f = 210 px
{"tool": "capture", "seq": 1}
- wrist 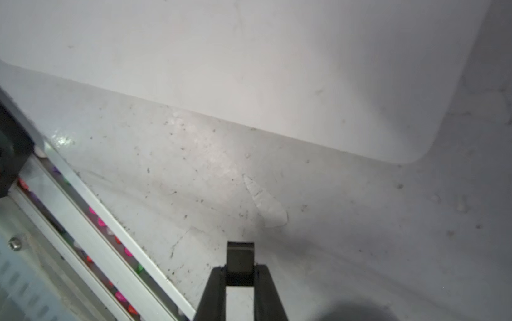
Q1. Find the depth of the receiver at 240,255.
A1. 95mm.

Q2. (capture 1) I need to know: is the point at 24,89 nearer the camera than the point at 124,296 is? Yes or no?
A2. Yes.

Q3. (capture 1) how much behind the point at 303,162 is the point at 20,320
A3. 56mm.

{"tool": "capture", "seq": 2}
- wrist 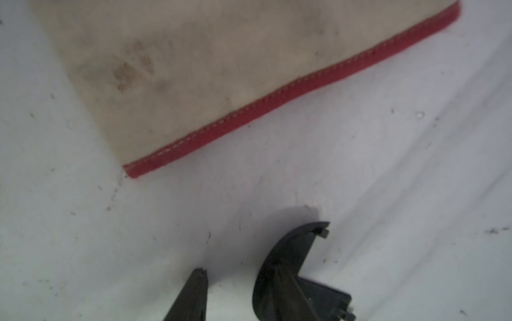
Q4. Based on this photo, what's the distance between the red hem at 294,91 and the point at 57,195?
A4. 103mm.

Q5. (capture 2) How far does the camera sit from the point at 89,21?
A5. 62mm.

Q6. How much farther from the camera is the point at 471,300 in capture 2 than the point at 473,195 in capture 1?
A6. 22mm.

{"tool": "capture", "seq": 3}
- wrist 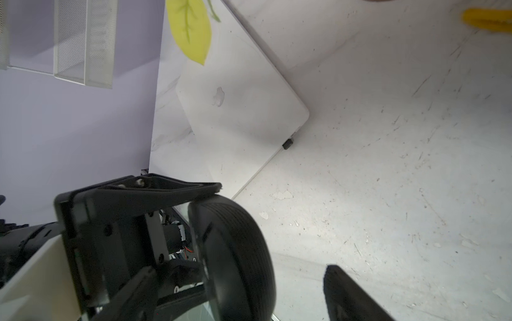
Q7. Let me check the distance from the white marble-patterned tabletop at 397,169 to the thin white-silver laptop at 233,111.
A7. 240mm.

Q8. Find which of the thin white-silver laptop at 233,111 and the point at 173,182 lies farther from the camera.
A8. The thin white-silver laptop at 233,111.

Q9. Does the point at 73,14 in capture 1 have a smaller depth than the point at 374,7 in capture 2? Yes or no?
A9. No.

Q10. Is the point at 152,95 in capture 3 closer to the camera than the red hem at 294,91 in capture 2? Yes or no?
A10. No.

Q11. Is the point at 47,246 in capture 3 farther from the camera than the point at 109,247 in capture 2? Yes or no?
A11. Yes.

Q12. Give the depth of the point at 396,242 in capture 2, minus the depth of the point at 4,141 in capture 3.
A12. -324mm.

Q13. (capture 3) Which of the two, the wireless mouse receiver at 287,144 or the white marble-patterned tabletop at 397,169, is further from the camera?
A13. The wireless mouse receiver.

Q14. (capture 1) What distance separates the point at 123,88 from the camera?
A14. 106mm.

